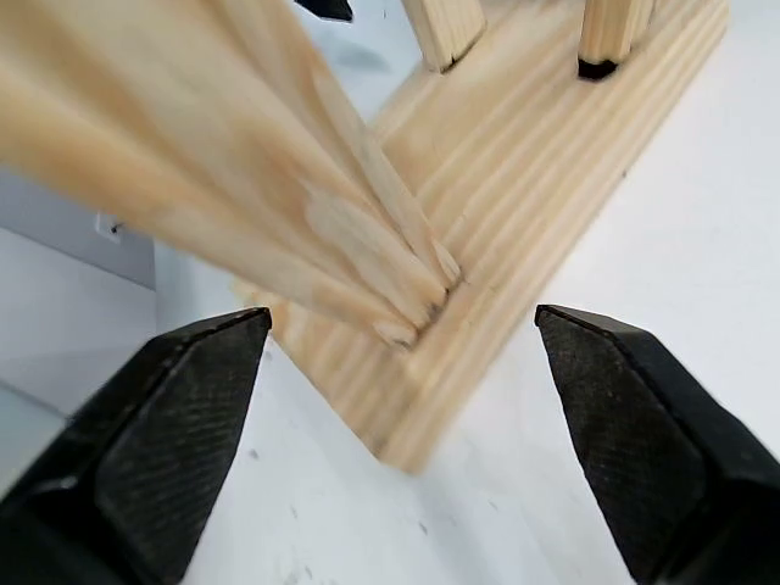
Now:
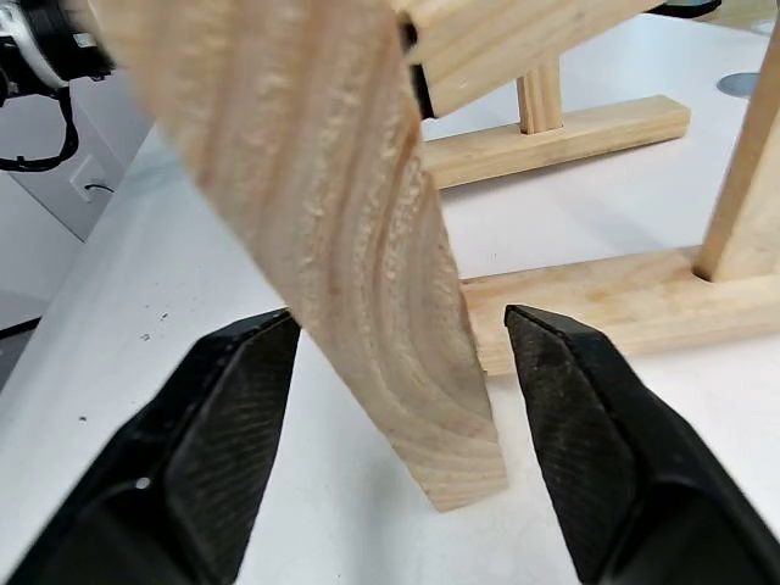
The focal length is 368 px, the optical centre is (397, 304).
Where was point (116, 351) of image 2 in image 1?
hidden
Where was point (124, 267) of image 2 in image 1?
[200, 292]
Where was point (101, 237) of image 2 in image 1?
[161, 271]
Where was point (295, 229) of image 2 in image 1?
moved
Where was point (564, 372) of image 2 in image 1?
on the gripper
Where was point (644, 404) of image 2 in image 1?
on the gripper
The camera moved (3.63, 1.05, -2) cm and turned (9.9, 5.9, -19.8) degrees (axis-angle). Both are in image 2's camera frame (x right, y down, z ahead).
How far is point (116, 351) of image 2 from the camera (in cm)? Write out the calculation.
In image 1: hidden, so can't triangulate
Depth by eye ≈ 21.5 cm
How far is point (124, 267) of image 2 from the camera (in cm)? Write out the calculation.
In image 1: (200, 292)
Lens distortion: small
With the camera's turn undone = (200, 292) rotated by (-9.9, -5.9, 19.8) degrees = (156, 279)
Disparity in x = 156 - 124 = 32 px
Pixels from centre = 156 - 397 = -241 px
Depth = (focal length * move right - pixels from centre * move ahead) / disparity = (368 * 3.63 - (-241) * (-2)) / 32 = (1335.84 - 482) / 32 = 853.84 / 32 = 26.7 cm
